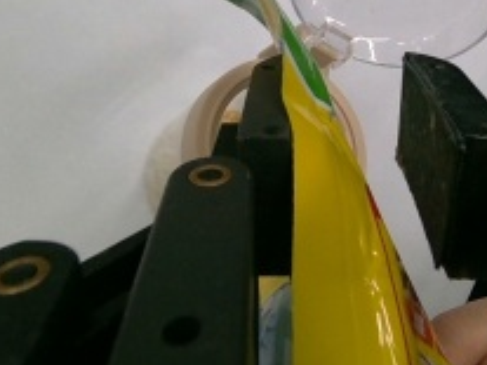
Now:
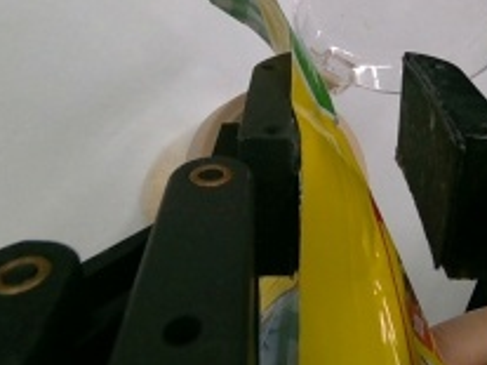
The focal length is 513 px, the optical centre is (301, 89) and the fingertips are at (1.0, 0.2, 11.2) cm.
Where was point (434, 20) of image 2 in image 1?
out of view
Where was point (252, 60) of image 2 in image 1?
[250, 42]
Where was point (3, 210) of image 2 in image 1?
[7, 182]
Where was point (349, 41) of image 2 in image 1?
[345, 11]
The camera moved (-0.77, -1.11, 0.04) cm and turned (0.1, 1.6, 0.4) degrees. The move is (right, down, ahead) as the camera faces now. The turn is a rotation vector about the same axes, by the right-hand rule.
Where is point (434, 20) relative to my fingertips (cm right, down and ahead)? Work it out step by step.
In image 1: out of view, so can't triangulate
Depth ≈ 19.7 cm
Right of the camera = (x - centre x) * depth / focal length = (434 - 301) * 19.7 / 513 = 5.1 cm
Down from the camera = (y - centre y) * depth / focal length = (20 - 89) * 19.7 / 513 = -2.6 cm
From the fingertips = (right, down, depth) - fingertips = (5.1, -2.6, 19.7) - (1.0, 0.2, 11.2) = (4.1, -2.8, 8.5) cm
Between the fingers? no
